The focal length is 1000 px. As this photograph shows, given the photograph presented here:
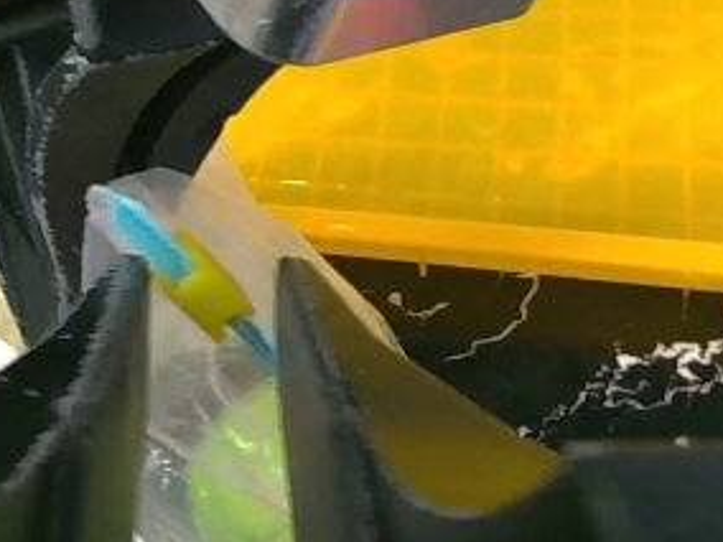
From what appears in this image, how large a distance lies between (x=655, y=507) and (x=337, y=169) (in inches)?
17.29

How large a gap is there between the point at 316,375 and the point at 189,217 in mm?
72

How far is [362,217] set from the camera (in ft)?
1.302

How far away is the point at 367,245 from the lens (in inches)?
15.70

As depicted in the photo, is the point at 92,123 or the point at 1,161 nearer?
the point at 92,123

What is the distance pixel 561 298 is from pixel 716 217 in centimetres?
7.5

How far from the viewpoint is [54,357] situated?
102 millimetres

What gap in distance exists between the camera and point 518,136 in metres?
0.470

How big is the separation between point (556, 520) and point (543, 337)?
40.6cm

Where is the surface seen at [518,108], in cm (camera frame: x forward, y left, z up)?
(47.5, -7.2, 7.7)

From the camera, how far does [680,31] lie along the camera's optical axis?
1.576ft

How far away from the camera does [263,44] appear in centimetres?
9.0

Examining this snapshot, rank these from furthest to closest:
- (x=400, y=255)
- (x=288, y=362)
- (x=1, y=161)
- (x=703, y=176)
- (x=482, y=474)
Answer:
(x=703, y=176) → (x=400, y=255) → (x=1, y=161) → (x=288, y=362) → (x=482, y=474)

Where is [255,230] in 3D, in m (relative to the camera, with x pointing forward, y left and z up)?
(0.178, 0.019, 0.007)

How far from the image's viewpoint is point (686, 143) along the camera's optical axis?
0.463 m

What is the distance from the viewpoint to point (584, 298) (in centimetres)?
44.5

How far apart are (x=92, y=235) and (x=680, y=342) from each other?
12.73 inches

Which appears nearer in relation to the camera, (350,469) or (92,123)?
(350,469)

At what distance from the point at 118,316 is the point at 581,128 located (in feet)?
1.251

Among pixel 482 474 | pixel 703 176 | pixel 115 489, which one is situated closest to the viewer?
pixel 482 474

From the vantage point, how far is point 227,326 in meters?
0.149

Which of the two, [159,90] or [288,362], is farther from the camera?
[159,90]

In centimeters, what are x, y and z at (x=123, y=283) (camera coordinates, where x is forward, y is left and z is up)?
(13.0, 3.1, -0.2)
